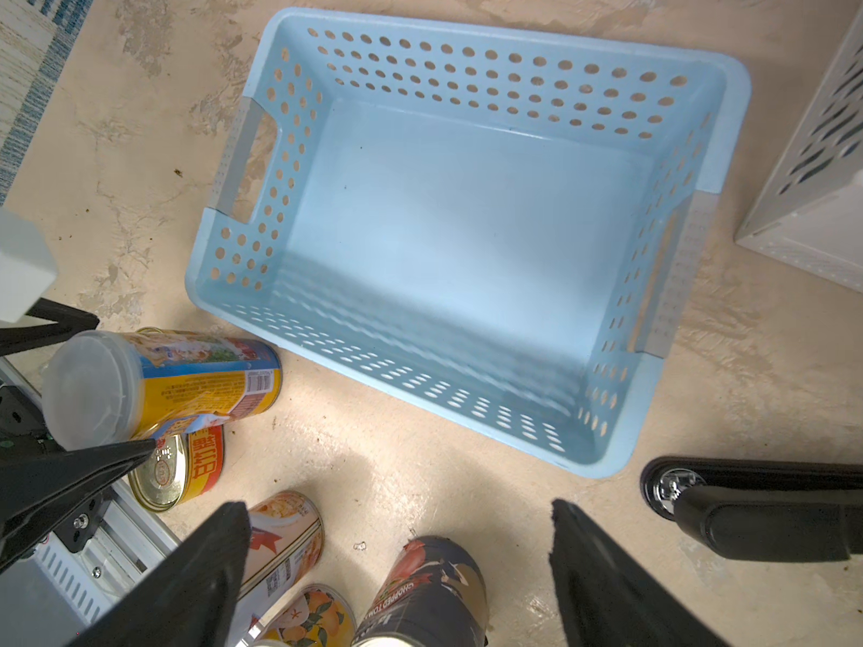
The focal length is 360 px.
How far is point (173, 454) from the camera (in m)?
0.311
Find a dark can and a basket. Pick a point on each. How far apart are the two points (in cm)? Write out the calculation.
Dark can: at (427, 610), depth ≈ 20.3 cm
Basket: at (466, 248), depth ≈ 29.5 cm
Offset in the image plane ≈ 21.0 cm
Depth offset = 29.5 - 20.3 = 9.2 cm
Distance = √(offset in the image plane² + depth offset²) = √(21.0² + 9.2²) = 22.9 cm
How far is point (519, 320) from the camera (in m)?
0.279
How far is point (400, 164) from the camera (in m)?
0.316
